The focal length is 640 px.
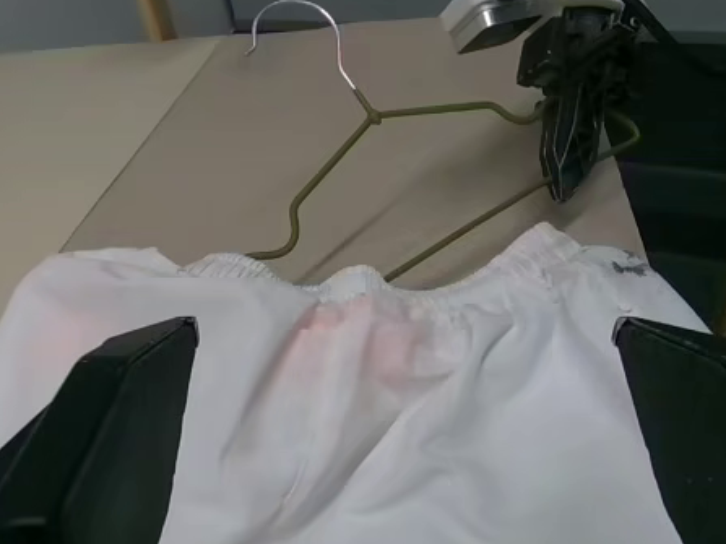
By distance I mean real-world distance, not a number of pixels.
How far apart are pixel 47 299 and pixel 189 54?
0.472 metres

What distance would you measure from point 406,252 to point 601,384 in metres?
0.148

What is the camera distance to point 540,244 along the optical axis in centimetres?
35.2

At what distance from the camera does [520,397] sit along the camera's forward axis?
0.959 ft

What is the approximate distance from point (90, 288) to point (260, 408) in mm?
122

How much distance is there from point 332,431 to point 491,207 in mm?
208

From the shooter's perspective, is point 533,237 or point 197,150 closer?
point 533,237

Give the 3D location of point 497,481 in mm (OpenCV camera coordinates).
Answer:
(54, 85, 257)

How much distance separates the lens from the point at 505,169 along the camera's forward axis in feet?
1.504

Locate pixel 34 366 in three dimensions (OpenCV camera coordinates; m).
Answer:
(-0.156, 0.045, 0.297)

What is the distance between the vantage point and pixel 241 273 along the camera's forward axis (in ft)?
1.129

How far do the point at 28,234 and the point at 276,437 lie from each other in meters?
0.295

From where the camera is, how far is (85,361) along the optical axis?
0.079 meters

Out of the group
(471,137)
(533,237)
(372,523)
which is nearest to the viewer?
(372,523)

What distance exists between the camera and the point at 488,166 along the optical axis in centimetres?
46.5

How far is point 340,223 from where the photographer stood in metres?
0.430

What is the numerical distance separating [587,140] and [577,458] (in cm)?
20.0

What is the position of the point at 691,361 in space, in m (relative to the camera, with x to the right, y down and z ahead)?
(0.043, 0.012, 0.085)

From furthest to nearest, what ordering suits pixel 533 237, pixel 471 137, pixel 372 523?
pixel 471 137 > pixel 533 237 > pixel 372 523

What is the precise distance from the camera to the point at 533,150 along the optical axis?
18.63 inches

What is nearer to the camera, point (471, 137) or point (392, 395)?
point (392, 395)

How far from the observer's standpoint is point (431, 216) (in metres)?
0.426
